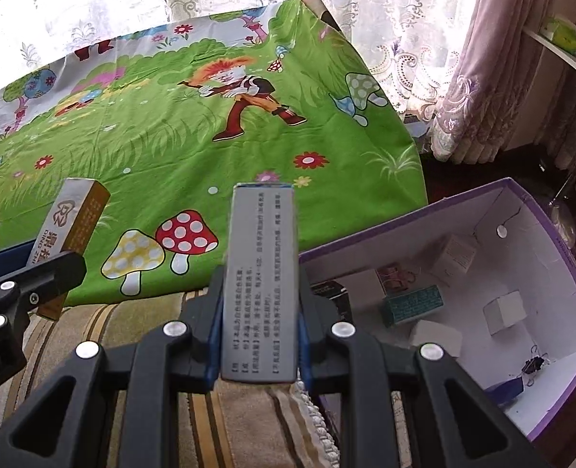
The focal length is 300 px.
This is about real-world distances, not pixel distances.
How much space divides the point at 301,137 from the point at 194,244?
17.6cm

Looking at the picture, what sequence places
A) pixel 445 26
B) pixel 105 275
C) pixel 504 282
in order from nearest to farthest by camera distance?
pixel 105 275 → pixel 504 282 → pixel 445 26

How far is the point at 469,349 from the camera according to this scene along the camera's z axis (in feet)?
0.932

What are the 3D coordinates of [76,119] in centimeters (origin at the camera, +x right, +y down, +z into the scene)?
(-37.3, -19.3, 39.4)

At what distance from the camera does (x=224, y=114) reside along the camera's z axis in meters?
0.362

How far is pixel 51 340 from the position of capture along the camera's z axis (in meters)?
0.140

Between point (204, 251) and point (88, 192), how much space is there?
0.132m

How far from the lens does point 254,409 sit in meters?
0.135

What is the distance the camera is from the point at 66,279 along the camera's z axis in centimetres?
11.0

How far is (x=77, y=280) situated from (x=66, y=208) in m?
0.038

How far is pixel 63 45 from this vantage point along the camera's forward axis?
18.02 inches

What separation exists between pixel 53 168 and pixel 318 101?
0.393 meters

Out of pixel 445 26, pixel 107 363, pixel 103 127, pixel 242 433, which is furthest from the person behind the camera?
pixel 445 26

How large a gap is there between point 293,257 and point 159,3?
77.3cm

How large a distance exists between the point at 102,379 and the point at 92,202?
10.2 centimetres

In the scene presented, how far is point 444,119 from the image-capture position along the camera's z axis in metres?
0.941

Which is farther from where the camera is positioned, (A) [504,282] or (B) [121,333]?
(A) [504,282]

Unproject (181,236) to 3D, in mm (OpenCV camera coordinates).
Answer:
(-96, 4, 258)

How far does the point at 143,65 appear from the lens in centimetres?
48.4

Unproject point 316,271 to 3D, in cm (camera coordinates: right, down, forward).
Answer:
(2.5, 3.4, 26.4)

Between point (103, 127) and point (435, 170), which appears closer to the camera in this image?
point (103, 127)

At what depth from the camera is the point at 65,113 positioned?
0.416 meters
